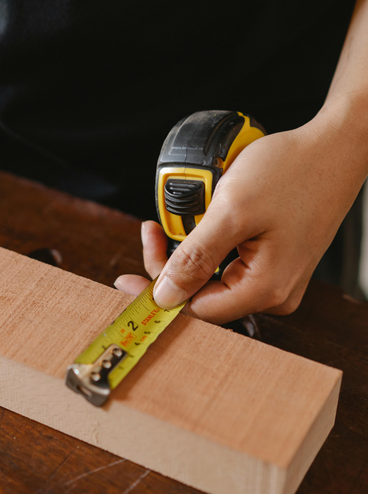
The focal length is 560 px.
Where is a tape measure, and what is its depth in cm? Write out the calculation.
Pixel: (177, 219)
Edge pixels: (93, 404), (227, 112)
Size in the image = sqrt((227 - 93)^2 + (404 - 112)^2) = 321 px
Physical size: about 17.5 cm
Distance = focal length * physical size / size in the image = 560 * 17.5 / 321 = 30.5 cm
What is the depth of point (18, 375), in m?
0.277
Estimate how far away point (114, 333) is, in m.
0.279
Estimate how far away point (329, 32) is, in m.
0.408
